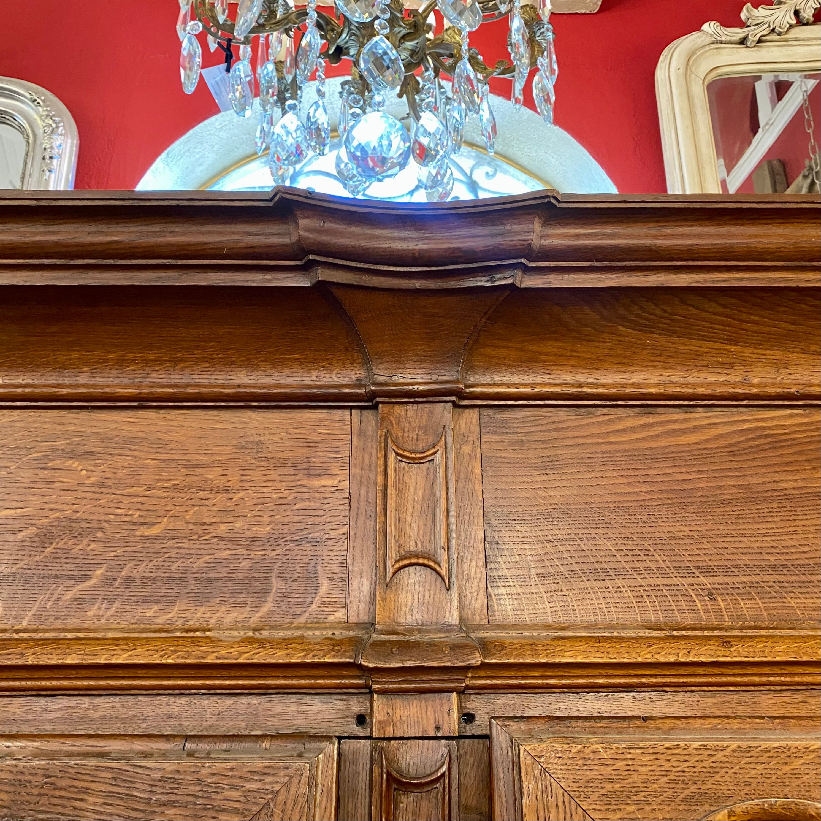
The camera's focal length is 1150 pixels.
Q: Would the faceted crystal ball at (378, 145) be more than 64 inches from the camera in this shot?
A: nope
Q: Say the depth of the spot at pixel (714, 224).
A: around 31.7 inches
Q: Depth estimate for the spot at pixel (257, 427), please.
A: around 32.7 inches
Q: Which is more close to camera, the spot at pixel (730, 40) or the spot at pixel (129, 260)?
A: the spot at pixel (129, 260)
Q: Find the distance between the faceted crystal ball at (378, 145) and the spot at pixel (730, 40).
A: around 28.4 inches
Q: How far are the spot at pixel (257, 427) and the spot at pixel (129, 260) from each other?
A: around 5.8 inches
